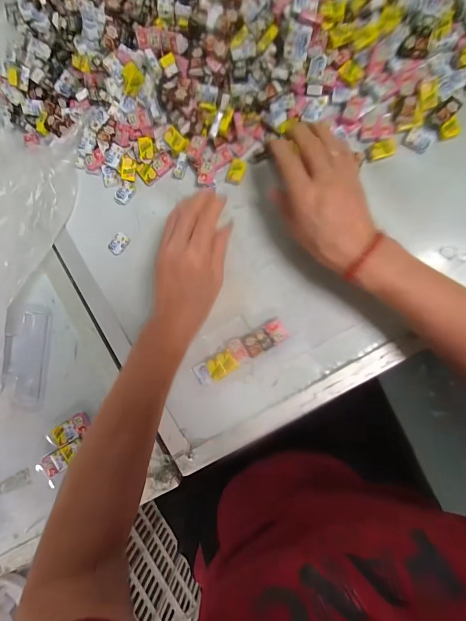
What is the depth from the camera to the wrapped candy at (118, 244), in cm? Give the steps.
Edge pixels: (125, 235), (111, 253)
True size across the view ≈ 2.9 cm
Size in the image = √((125 - 111)² + (253 - 235)²) = 23 px
Focal length ≈ 300 px
Distance = focal length × true size / size in the image = 300 × 2.9 / 23 = 37.8 cm
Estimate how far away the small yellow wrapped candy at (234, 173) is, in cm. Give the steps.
Edge pixels: (240, 158), (232, 184)
True size across the view ≈ 3.2 cm
Size in the image = √((240 - 232)² + (184 - 158)²) = 27 px
Distance = focal length × true size / size in the image = 300 × 3.2 / 27 = 35.6 cm
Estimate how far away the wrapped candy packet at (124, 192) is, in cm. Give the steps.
Edge pixels: (124, 181), (124, 205)
True size across the view ≈ 2.9 cm
Size in the image = 205 - 181 = 24 px
Distance = focal length × true size / size in the image = 300 × 2.9 / 24 = 36.2 cm
